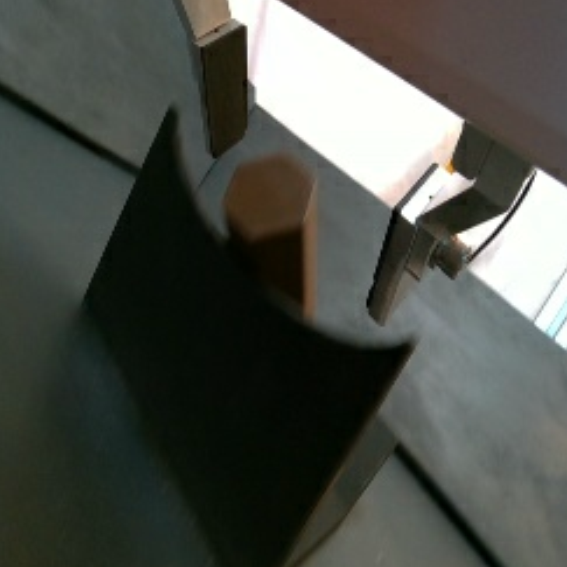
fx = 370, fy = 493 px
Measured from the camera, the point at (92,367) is 5 inches away.
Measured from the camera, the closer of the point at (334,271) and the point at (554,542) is the point at (554,542).
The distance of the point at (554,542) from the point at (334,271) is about 10 inches.
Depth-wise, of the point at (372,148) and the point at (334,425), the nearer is the point at (334,425).
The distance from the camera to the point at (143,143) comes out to 15 inches.
